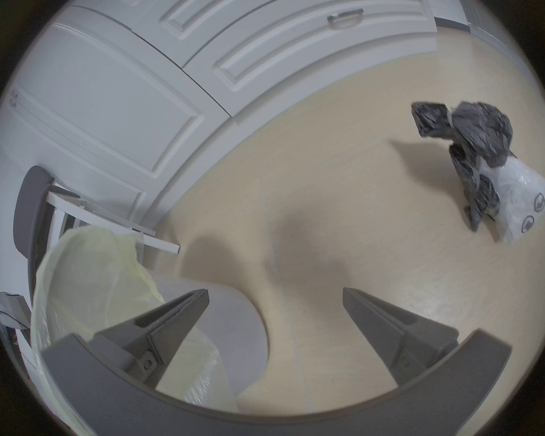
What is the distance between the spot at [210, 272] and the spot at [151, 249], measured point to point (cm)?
Around 58.8 centimeters.
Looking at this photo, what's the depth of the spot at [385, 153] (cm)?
Around 17.7 centimeters.
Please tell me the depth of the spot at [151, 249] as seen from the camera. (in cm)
Around 61.6 centimeters.
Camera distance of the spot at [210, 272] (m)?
Around 0.295 meters.
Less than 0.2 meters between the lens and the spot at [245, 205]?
No.
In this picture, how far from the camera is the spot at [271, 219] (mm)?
Around 254 millimeters.
